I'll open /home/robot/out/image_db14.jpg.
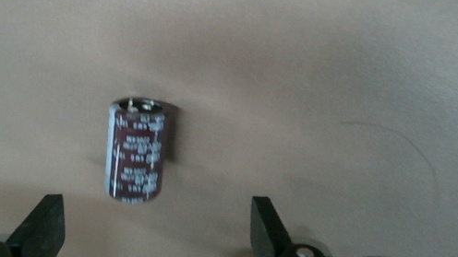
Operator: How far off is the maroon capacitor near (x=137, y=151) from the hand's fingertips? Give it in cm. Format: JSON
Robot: {"result_cm": 3}
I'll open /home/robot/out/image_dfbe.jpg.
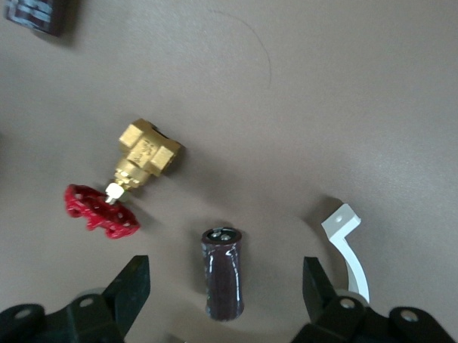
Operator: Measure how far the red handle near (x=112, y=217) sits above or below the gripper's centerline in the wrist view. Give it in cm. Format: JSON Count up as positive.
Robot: {"up_cm": 3}
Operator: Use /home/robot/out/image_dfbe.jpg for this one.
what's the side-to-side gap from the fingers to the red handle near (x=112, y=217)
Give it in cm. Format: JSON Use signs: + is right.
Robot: {"right_cm": -7}
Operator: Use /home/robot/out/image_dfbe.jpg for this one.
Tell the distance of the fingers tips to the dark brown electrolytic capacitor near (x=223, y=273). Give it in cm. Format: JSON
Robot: {"result_cm": 4}
